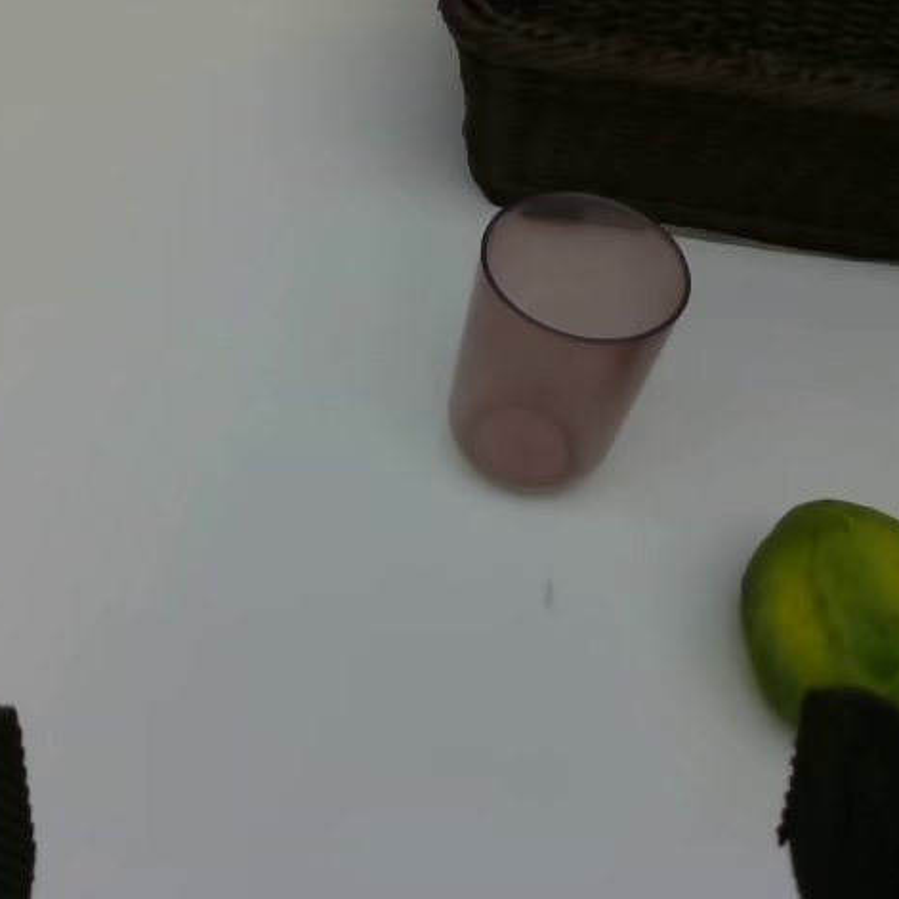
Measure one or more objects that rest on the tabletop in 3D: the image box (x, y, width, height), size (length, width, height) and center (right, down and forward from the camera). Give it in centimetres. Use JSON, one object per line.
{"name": "translucent brown cup", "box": [449, 193, 240, 296], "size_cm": [6.5, 6.2, 9.8], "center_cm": [3.6, -3.0, 41.2]}

